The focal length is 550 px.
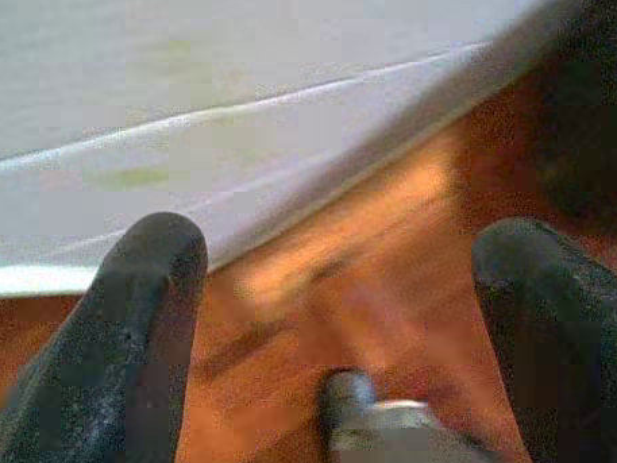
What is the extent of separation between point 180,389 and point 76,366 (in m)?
0.03

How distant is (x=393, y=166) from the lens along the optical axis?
64.2 cm

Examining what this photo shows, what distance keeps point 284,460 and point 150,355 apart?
610 millimetres

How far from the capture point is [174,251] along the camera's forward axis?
0.276 ft

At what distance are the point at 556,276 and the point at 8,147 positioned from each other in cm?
15.1

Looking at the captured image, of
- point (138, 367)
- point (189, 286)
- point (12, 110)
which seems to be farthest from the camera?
point (12, 110)

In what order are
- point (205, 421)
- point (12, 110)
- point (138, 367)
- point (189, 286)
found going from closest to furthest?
point (138, 367) → point (189, 286) → point (12, 110) → point (205, 421)

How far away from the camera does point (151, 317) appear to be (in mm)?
69

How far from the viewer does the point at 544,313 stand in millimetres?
77

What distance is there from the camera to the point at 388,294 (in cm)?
63.4

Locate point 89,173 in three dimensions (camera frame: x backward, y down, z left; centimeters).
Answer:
(-20.4, -2.2, 8.2)

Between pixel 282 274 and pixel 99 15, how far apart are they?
518 millimetres

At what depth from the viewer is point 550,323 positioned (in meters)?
0.07

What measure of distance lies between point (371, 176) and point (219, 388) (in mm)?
297

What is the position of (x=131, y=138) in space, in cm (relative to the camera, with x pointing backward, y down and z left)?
(-19.8, -3.4, 6.5)

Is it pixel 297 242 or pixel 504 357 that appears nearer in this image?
pixel 504 357

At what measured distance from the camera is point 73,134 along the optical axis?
173mm

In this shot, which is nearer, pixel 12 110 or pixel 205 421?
pixel 12 110

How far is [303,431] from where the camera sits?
62.9 centimetres

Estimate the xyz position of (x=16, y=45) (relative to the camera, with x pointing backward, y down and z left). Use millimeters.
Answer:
(-124, -43, 67)

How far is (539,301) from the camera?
0.08 metres

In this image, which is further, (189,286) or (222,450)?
(222,450)
